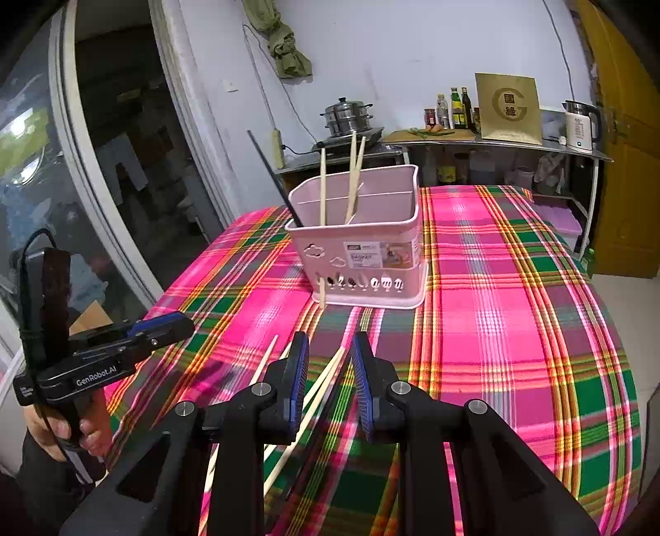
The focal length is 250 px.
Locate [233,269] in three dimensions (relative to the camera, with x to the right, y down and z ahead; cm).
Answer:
(-18.7, -1.3, 47.8)

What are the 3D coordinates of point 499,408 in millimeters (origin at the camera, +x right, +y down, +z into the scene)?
(144, 111, 156)

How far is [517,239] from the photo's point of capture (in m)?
0.314

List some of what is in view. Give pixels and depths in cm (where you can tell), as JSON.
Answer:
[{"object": "pink utensil basket", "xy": [363, 248], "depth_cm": 25.5}, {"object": "glass door", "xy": [83, 173]}]

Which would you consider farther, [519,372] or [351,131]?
[351,131]

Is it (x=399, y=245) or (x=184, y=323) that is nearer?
(x=184, y=323)

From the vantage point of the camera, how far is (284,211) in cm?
66.0

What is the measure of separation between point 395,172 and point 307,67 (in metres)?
1.593

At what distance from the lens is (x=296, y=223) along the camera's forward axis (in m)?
0.297

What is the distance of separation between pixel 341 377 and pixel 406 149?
43.35 inches

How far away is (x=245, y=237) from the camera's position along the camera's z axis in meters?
0.592

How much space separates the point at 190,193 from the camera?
177.8cm

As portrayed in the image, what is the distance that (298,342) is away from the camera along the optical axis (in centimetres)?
10.7

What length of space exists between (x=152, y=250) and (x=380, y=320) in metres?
3.096

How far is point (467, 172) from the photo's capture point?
120.8 centimetres

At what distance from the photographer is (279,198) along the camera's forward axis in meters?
1.450

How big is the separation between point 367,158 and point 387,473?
46.96 inches

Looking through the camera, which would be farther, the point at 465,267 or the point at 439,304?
the point at 465,267
